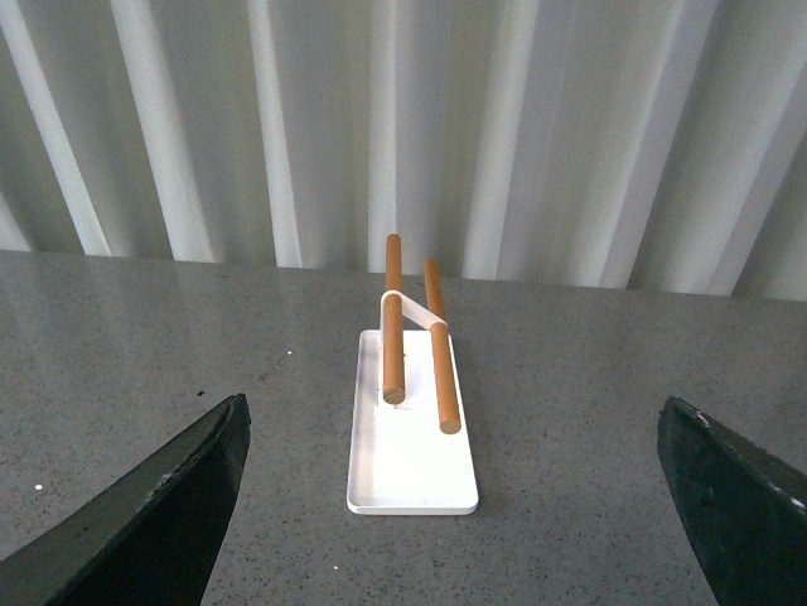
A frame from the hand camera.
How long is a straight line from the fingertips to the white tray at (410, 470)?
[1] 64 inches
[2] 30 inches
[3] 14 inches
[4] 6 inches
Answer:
3
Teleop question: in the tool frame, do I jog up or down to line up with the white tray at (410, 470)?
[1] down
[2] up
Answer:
1
